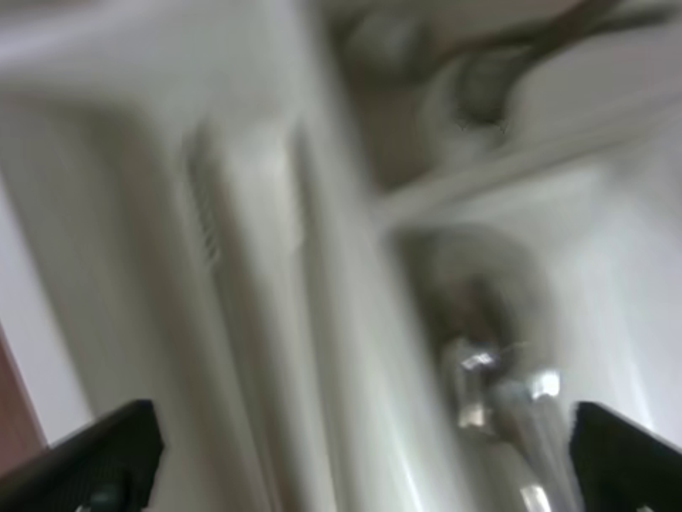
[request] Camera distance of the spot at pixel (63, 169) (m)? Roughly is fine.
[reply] ~0.18 meters
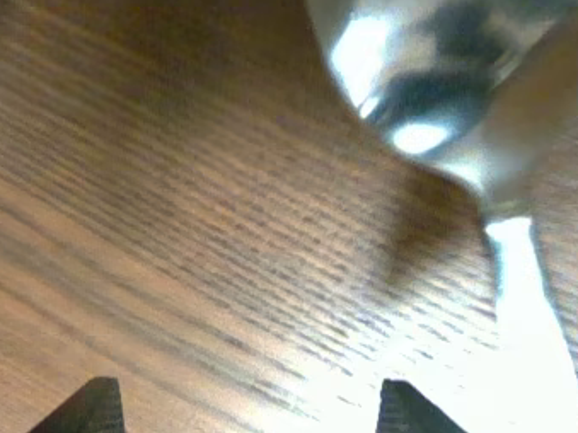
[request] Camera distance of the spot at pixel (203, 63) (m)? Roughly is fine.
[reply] ~0.11 meters
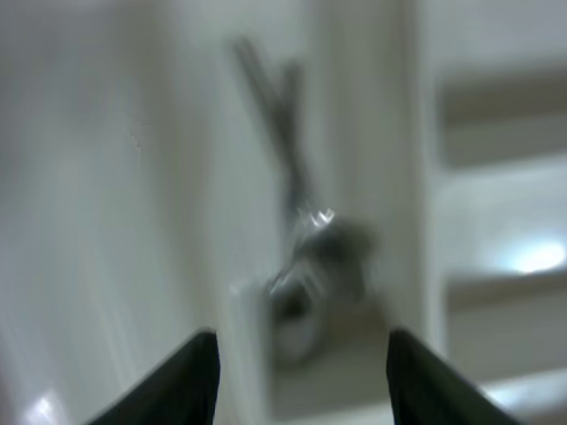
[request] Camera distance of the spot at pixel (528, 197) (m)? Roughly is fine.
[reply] ~0.19 meters
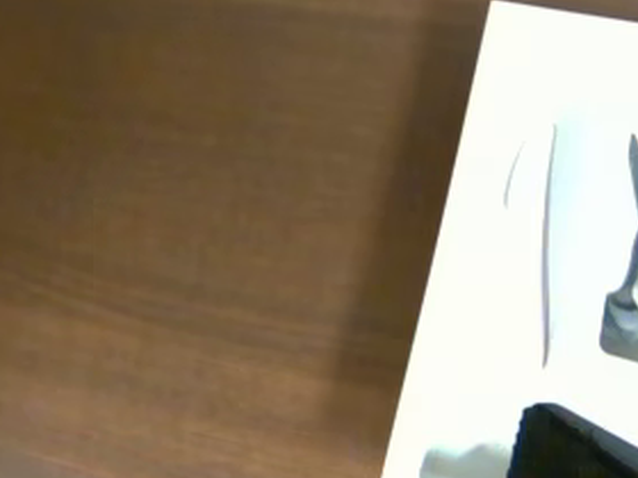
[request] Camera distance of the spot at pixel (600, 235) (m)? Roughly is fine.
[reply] ~0.53 meters
